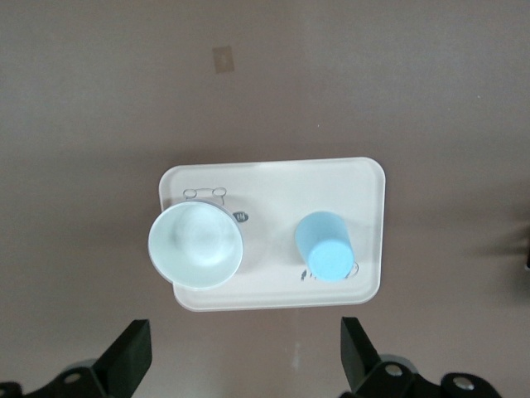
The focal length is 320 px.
Q1. From the gripper's fingertips, what is the position of the light blue cup, in millimeters? Axes: x right, y down, z forward.
A1. (75, -22, 227)

